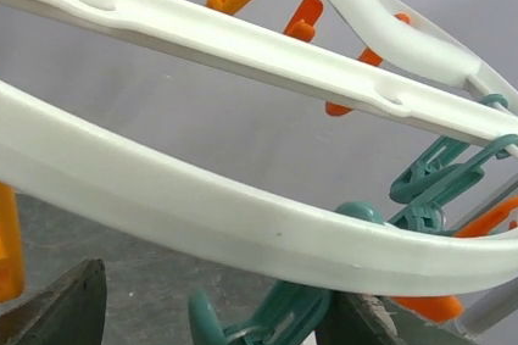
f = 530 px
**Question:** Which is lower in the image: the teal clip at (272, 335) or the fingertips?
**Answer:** The teal clip at (272, 335).

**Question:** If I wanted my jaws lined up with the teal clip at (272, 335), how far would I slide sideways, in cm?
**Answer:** Right by 1.6 cm.

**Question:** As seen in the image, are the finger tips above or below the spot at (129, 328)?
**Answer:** Above.

